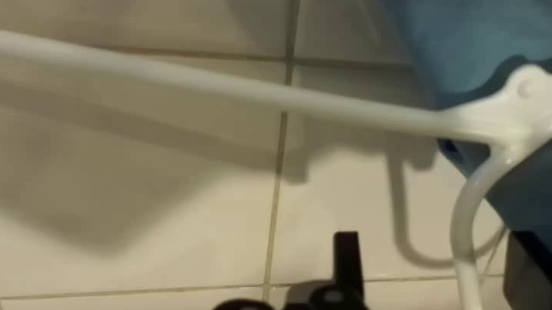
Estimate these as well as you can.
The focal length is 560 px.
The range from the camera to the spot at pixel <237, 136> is 21 cm.
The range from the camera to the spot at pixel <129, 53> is 19 cm.
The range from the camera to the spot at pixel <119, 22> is 18 cm.
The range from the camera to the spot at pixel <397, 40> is 19 cm.
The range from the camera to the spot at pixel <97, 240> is 23 cm.
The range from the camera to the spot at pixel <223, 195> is 23 cm.
